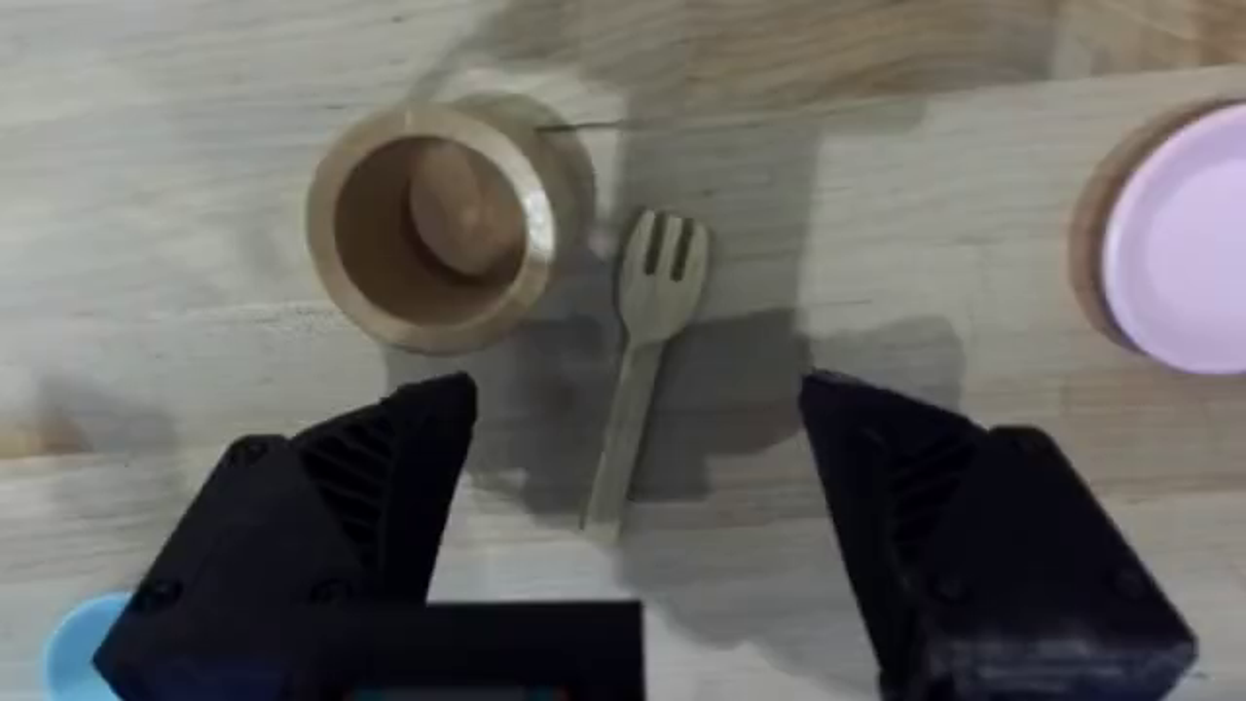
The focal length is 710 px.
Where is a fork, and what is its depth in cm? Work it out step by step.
Pixel: (639, 361)
Edges: (583, 529), (679, 216)
Apparent span = √((679 - 583)² + (529 - 216)²) = 327 px
Physical span ≈ 11.1 cm
Depth = focal length × physical span / apparent span = 710 × 11.1 / 327 = 24.1 cm
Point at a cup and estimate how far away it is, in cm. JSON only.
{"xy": [433, 221], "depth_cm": 21.0}
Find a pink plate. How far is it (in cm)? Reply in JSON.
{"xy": [1178, 263], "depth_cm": 21.6}
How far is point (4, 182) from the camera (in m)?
0.219
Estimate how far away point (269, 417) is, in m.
0.238
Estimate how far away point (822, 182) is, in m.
0.216
